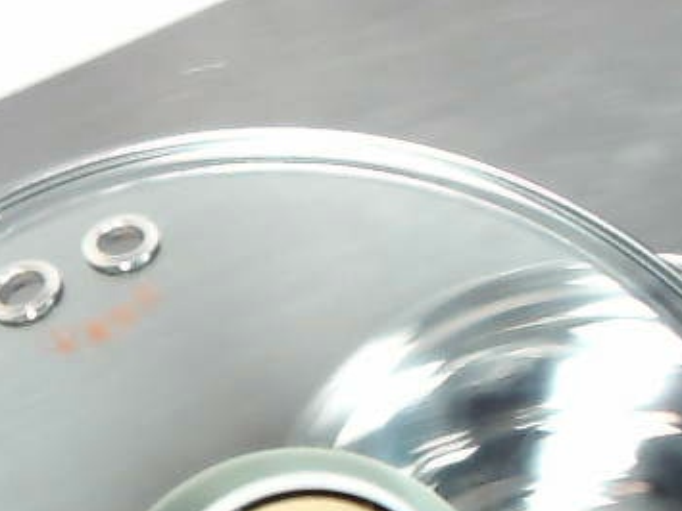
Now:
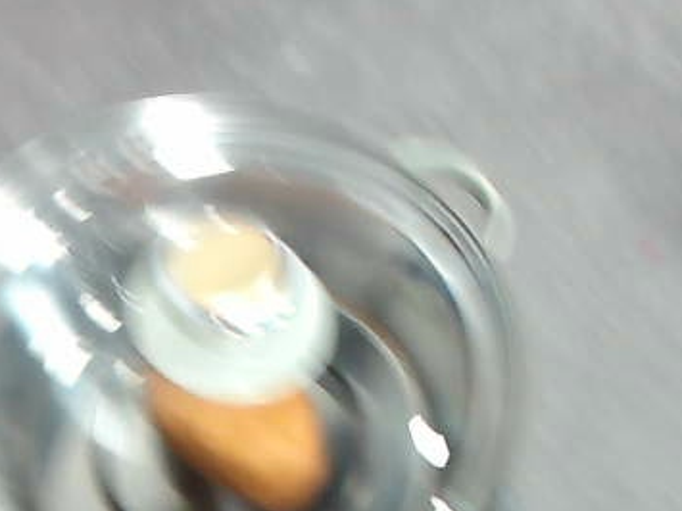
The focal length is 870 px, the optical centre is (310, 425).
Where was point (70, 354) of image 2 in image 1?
hidden
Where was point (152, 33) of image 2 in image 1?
[483, 128]
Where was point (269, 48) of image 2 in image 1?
[616, 141]
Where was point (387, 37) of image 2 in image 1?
out of view
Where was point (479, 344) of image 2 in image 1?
out of view
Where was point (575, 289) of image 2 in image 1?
out of view
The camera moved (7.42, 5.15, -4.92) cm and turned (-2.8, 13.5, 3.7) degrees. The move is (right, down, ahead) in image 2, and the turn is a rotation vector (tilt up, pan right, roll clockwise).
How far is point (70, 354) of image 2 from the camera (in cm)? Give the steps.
Match in image 1: hidden, so can't triangulate
Estimated depth ≈ 41.1 cm
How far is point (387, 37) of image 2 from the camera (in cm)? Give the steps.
Match in image 1: out of view, so can't triangulate
Estimated depth ≈ 62.2 cm
